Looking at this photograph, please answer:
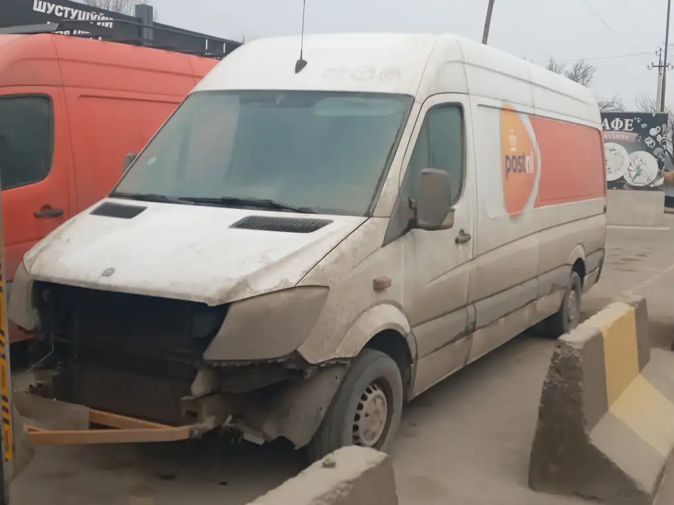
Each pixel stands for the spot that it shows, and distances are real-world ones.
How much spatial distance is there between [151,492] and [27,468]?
81cm

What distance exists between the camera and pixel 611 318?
4907mm

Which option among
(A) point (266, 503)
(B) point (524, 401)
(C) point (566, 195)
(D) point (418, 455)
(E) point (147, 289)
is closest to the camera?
(A) point (266, 503)

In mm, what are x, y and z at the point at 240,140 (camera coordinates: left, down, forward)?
(575, -676, 5187)

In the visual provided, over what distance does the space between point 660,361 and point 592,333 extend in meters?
3.26

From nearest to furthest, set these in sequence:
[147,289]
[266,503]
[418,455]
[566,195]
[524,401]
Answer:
[266,503] → [147,289] → [418,455] → [524,401] → [566,195]

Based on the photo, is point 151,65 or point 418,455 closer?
point 418,455

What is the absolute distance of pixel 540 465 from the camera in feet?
14.4

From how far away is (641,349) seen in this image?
5.43 m

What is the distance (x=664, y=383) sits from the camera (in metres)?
5.49

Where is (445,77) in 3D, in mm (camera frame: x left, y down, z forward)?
(-696, -1123, 5403)

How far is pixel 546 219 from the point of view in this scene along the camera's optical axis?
697 cm

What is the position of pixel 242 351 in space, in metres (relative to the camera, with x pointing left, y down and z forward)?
(0.42, 0.45, 3.88)

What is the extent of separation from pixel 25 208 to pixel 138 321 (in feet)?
8.34

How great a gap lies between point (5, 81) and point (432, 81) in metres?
3.32

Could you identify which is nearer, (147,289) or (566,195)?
(147,289)

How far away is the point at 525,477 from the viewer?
4647 mm

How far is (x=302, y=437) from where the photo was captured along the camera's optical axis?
13.7 ft

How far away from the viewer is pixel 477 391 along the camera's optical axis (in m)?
6.41

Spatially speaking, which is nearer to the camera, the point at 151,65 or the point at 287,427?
the point at 287,427

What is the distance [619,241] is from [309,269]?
17.3 m

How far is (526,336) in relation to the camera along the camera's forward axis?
822 cm

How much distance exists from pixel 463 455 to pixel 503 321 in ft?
4.78
